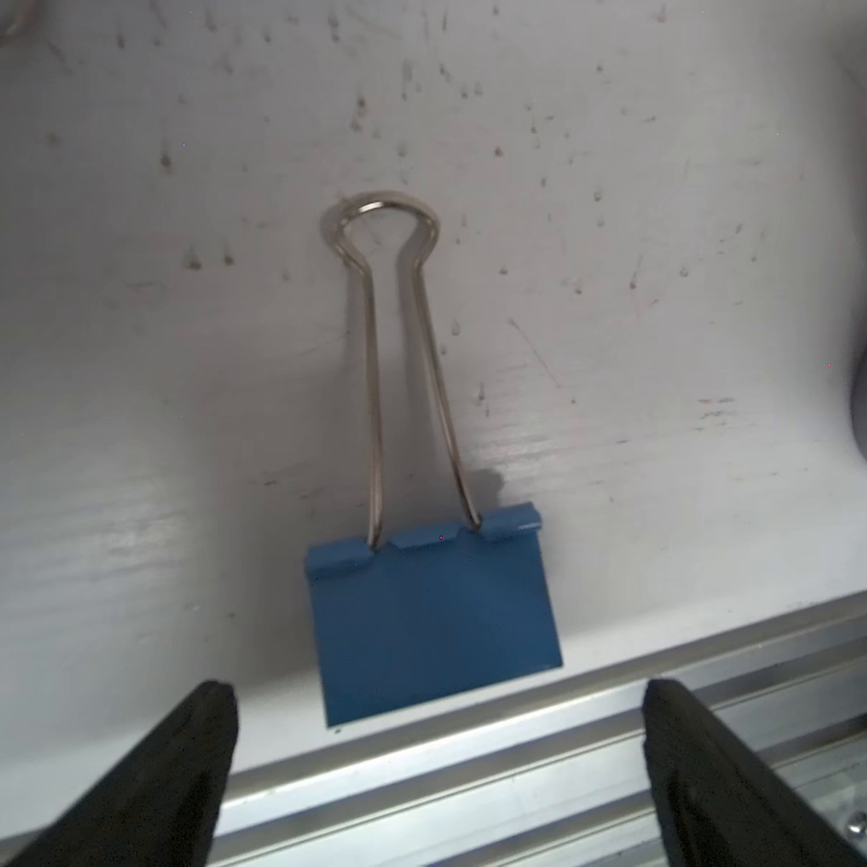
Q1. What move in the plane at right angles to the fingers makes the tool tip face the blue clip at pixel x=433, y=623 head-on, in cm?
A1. 0.2 cm to the left; 0.6 cm up

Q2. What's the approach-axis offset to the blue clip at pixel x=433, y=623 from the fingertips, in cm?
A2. around 1.2 cm

